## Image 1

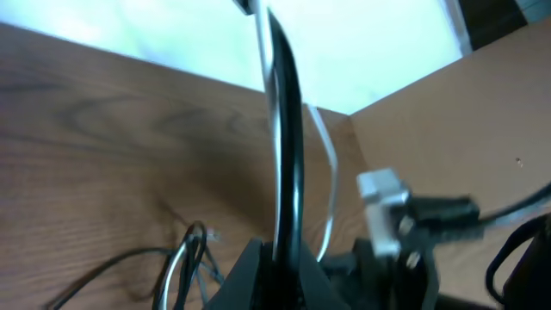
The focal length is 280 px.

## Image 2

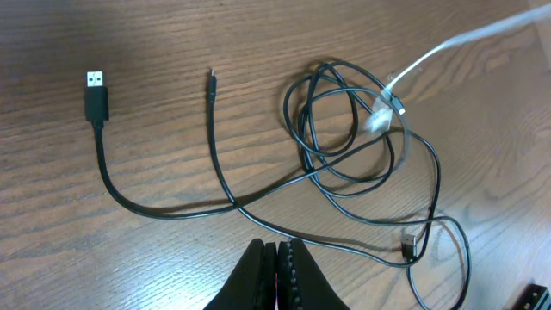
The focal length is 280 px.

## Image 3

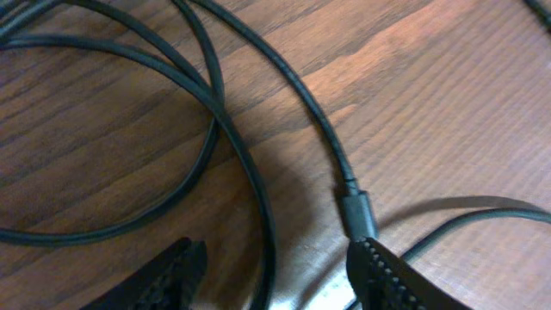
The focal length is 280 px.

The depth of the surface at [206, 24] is 12.1 centimetres.
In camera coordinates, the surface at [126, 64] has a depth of 11.4 centimetres.
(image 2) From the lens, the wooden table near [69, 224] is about 20.7 centimetres away.
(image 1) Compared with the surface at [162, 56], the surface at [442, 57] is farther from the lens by 30.6 centimetres.
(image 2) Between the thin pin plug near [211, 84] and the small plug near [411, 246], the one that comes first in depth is the thin pin plug.
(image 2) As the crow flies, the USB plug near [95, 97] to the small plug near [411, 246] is 38.4 centimetres.
